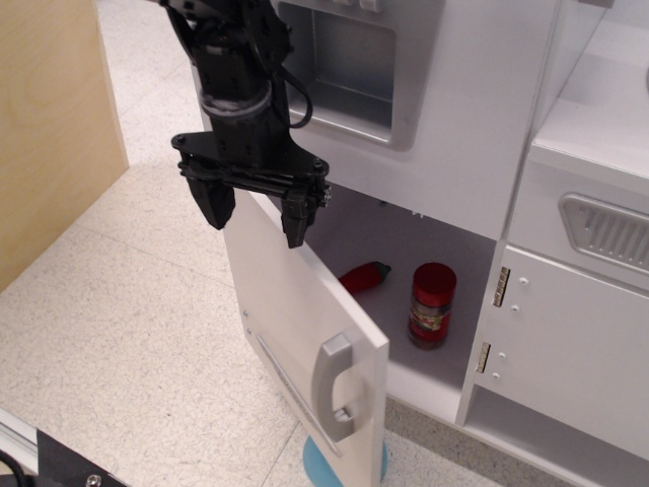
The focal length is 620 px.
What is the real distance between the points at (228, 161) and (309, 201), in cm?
5.4
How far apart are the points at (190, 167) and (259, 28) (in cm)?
11.9
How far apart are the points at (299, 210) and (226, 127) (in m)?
0.066
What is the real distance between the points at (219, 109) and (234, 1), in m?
0.063
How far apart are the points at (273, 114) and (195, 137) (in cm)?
5.7
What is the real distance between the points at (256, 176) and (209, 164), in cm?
3.3
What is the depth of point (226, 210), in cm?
42.5
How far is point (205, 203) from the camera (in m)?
0.400
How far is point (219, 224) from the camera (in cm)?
41.9
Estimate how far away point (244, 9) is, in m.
0.282
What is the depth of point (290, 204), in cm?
37.1
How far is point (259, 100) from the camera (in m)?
0.331
